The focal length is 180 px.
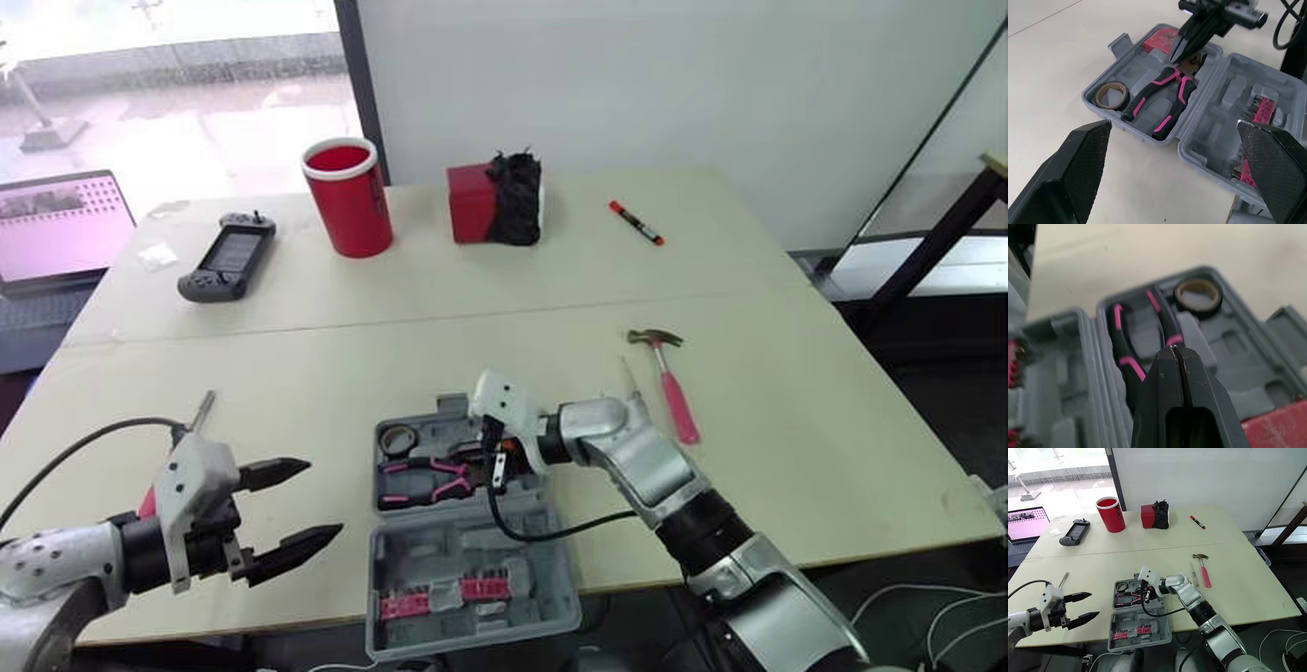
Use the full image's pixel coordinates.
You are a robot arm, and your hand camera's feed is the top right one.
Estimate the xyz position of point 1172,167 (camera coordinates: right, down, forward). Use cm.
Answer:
(1.5, 6.0, 19.6)

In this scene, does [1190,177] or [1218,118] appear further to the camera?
[1218,118]

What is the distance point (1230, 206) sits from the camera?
180 mm

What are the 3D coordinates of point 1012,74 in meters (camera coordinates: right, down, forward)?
(-0.198, -0.051, 0.244)

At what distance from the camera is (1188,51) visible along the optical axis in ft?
0.746

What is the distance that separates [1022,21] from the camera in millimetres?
313

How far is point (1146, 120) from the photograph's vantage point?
220 millimetres

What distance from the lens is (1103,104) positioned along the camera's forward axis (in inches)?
8.77

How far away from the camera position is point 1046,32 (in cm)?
30.1

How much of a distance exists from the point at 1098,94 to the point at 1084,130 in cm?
15.9

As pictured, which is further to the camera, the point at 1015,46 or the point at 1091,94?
the point at 1015,46

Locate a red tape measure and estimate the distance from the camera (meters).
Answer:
(1159,39), 0.286 meters

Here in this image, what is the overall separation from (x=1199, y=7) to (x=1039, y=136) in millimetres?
232

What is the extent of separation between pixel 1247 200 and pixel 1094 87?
8.23 inches

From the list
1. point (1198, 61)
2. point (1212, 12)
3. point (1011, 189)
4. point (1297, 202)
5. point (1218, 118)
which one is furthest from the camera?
point (1198, 61)

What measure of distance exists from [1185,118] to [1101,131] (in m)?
0.142

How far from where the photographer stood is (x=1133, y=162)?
195 millimetres

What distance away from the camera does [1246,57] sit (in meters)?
0.279
